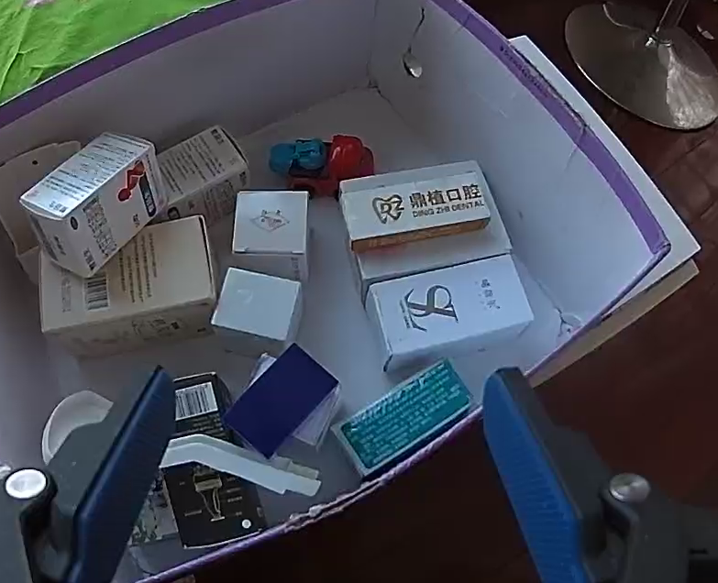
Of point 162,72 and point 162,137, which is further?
point 162,137

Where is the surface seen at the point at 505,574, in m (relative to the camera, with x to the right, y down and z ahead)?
(0.219, 0.426, 0.748)

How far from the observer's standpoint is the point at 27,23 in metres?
0.28

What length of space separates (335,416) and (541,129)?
18.6 cm

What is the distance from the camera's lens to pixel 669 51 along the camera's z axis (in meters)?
1.08

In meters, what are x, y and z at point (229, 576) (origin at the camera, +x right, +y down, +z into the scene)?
(-0.178, 0.415, 0.725)

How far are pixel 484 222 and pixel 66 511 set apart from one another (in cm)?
27.1

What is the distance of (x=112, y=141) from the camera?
27.4 cm

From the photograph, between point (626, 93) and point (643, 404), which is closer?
point (643, 404)

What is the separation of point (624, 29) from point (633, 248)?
3.949ft

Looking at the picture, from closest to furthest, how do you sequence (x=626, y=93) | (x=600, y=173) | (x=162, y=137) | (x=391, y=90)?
(x=600, y=173) < (x=162, y=137) < (x=391, y=90) < (x=626, y=93)

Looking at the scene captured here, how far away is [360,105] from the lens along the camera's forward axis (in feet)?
1.28

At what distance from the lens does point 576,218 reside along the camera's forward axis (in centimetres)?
28.2

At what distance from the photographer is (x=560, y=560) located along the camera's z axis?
74mm

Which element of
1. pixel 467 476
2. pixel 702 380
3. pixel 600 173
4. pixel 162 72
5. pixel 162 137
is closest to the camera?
pixel 600 173

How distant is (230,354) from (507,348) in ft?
0.51

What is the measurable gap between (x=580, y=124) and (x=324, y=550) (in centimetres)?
69.4

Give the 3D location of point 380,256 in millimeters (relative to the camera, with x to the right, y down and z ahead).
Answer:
(11, -19, 306)

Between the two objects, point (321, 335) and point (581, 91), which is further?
point (581, 91)

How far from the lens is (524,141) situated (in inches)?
11.64

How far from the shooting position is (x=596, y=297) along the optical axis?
0.29m

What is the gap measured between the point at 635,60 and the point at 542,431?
1.31 m

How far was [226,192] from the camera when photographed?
0.33 meters
